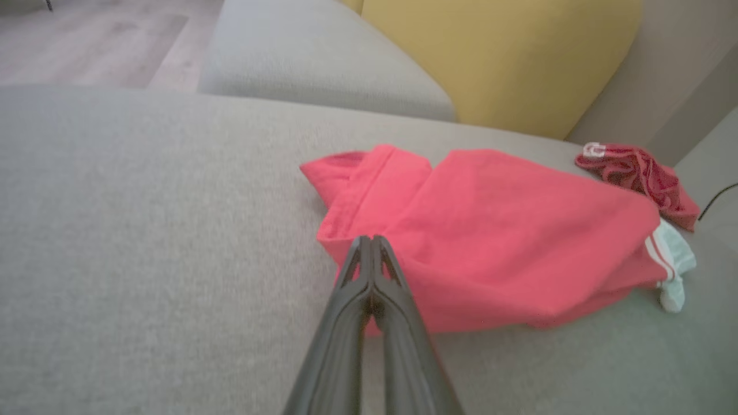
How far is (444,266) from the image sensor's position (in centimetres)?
16.8

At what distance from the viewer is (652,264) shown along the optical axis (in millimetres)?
230

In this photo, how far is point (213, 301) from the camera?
154 mm

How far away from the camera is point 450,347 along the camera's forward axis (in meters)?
0.174

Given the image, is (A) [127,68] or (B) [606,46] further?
(A) [127,68]

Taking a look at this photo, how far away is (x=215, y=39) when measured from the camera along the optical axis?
59.4cm

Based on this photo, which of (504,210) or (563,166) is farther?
(563,166)

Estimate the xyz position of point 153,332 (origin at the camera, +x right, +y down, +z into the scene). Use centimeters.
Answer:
(-10.9, 5.6, 13.7)

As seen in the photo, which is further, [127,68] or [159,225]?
[127,68]

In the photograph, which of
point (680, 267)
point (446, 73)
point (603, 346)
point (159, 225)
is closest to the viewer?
point (159, 225)

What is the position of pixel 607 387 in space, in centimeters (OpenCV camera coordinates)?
(16.6, 11.7, 18.7)

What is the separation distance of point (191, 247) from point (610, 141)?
918 mm

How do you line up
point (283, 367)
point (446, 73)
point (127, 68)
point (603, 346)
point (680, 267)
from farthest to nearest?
1. point (127, 68)
2. point (446, 73)
3. point (680, 267)
4. point (603, 346)
5. point (283, 367)

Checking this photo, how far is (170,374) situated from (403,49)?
111.3cm

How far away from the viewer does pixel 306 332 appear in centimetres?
15.7

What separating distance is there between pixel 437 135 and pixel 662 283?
28.3 centimetres

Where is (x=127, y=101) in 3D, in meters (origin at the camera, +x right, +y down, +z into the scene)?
(-0.250, -0.123, 0.279)

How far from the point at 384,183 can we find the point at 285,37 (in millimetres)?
587

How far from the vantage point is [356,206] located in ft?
0.626

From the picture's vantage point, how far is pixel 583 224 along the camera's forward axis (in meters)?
0.210

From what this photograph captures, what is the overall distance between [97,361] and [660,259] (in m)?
0.404

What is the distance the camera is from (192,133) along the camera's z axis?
0.258 m

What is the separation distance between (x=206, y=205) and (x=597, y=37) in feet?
2.610
